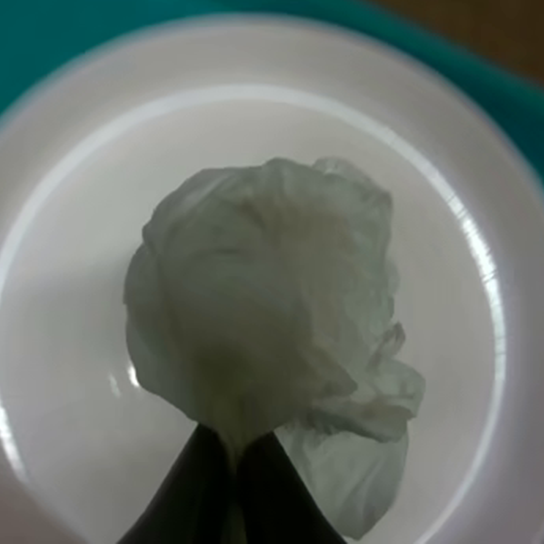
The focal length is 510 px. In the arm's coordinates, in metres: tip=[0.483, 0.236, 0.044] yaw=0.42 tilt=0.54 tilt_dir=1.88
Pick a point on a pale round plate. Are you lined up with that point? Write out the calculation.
Pale round plate: pixel (44, 442)
Spot straight below the gripper: (221, 406)
Gap right in the picture ≈ -0.047 m
Gap up in the picture ≈ -0.010 m
Picture right, in the arm's axes = (cos(yaw), sin(yaw)) = (cos(0.42), sin(0.42)) = (0.913, 0.408)
Picture up, in the arm's axes = (-sin(yaw), cos(yaw)) = (-0.408, 0.913)
Move = gap right · picture right + gap up · picture up = -0.047 · (0.913, 0.408) + (-0.010) · (-0.408, 0.913) = (-0.039, -0.028) m
New position = tip + move = (0.483, 0.236) + (-0.039, -0.028) = (0.444, 0.208) m
Distance to move = √((-0.039)² + (-0.028)²) = 0.048 m
Lined up (within 0.02 m)? 0.048 ≥ 0.02, so no
